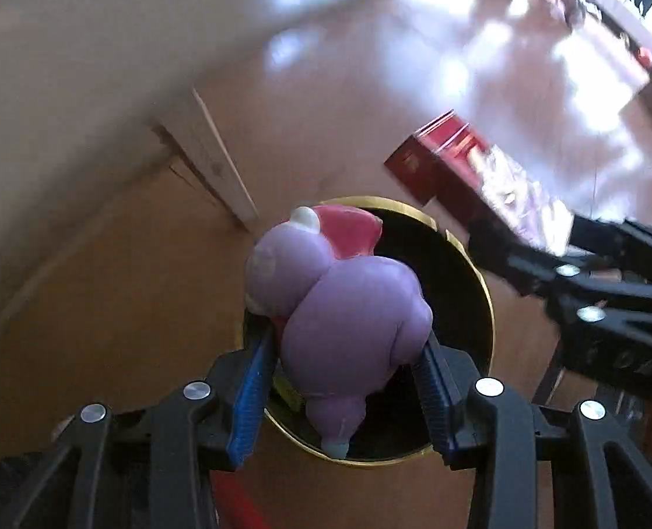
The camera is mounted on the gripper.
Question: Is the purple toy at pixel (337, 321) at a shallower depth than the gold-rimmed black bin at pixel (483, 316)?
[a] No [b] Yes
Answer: [b]

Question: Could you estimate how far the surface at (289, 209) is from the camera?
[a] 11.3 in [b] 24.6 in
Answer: [b]

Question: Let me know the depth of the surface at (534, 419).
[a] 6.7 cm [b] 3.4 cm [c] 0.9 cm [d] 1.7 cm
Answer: [a]

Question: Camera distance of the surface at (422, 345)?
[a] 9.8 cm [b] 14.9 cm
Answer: [a]

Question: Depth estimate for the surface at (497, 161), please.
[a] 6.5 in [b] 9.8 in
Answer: [a]

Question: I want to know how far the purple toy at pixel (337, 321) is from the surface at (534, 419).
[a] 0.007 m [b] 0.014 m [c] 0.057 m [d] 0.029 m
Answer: [c]

